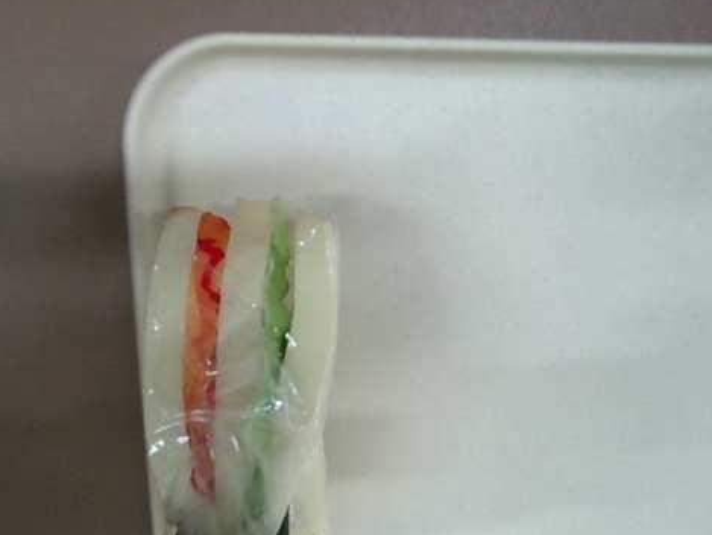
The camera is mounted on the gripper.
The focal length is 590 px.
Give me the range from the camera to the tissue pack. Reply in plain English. I can't tell, because I don't see any tissue pack.
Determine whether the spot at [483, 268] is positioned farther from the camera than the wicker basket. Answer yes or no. I don't see the wicker basket anywhere in the frame.
